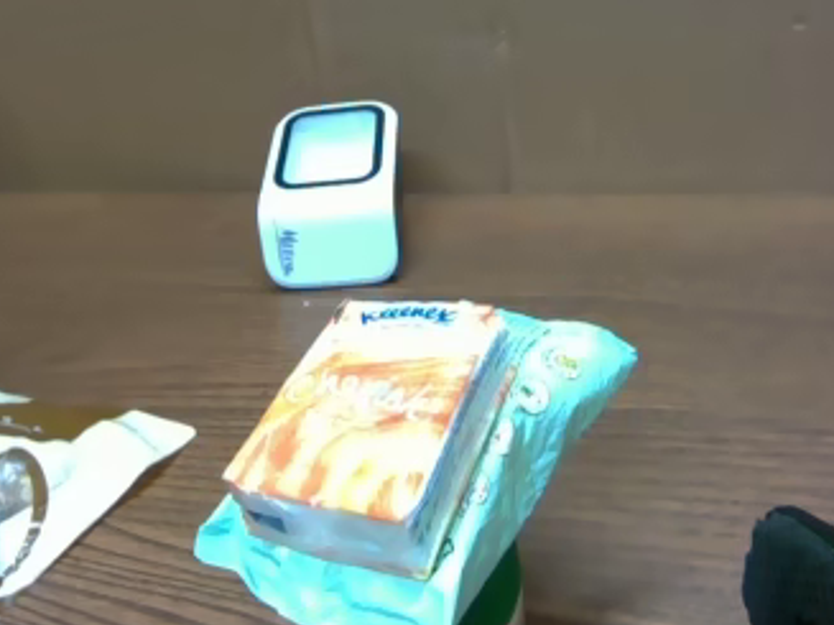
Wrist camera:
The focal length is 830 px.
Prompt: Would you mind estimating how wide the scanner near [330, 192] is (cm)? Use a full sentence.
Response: To fit around the scanner near [330, 192], the fingers should spread 9.2 cm.

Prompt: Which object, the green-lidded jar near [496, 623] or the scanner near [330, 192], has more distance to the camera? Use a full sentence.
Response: Out of the green-lidded jar near [496, 623] and the scanner near [330, 192], the one further from the camera is the scanner.

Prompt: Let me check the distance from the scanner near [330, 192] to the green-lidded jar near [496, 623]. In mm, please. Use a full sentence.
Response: The green-lidded jar near [496, 623] lies at a distance from the scanner near [330, 192] of about 342 mm.

